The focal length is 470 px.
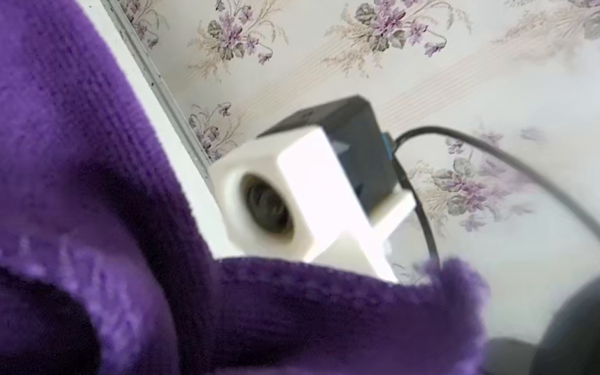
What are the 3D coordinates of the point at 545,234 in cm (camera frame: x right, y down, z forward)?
(27.4, 4.7, 65.5)

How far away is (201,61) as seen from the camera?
0.71m

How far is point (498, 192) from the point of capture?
25.72 inches

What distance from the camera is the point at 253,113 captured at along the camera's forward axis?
721 millimetres

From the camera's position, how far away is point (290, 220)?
0.425 ft

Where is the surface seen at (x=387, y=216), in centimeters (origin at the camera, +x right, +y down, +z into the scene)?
(2.2, 0.7, 14.0)

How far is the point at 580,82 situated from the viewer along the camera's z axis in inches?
22.82

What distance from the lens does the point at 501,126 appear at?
0.62 meters

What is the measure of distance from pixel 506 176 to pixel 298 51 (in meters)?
0.29

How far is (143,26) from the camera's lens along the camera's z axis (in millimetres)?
724

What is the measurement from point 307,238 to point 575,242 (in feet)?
1.98

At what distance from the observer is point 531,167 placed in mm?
629

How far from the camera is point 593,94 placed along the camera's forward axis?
1.904ft

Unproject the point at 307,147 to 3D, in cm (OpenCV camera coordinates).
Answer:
(0.0, -1.0, 12.3)
